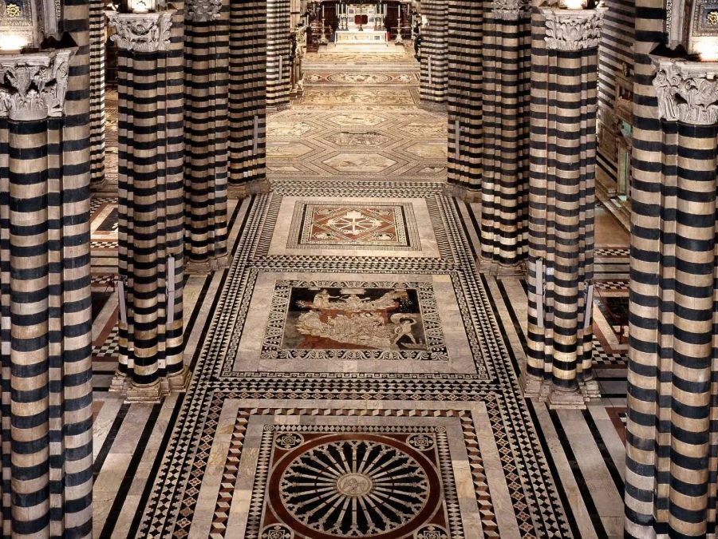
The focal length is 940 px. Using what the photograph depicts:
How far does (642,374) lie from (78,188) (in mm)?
4480

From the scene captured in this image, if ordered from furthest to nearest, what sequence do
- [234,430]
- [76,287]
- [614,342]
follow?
[614,342]
[234,430]
[76,287]

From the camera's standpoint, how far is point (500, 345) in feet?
42.2

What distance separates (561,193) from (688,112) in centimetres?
423

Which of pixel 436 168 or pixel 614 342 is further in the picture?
pixel 436 168

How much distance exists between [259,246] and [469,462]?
803 cm

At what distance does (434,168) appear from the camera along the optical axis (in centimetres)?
2276

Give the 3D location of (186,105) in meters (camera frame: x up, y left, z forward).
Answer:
(2.54, 2.67, 14.56)

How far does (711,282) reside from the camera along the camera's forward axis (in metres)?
6.67

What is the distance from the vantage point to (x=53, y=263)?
6.94 metres

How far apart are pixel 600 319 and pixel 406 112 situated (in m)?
17.0

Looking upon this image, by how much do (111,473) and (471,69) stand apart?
11.8m

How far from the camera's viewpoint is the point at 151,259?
36.0ft

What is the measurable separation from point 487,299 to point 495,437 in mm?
4295

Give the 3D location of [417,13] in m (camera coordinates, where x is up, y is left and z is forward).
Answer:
(11.20, -2.57, 41.43)

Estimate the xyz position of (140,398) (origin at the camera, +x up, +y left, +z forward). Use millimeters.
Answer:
(-1533, 2597, 11139)

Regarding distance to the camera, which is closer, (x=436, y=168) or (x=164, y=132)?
(x=164, y=132)

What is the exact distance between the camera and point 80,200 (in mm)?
7078

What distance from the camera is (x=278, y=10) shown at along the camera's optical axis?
28.6 metres

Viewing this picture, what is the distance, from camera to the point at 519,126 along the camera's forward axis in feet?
46.6

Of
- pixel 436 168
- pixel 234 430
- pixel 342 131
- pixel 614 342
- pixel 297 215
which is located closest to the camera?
pixel 234 430

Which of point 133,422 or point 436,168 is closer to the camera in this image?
point 133,422

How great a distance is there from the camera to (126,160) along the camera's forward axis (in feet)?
37.1
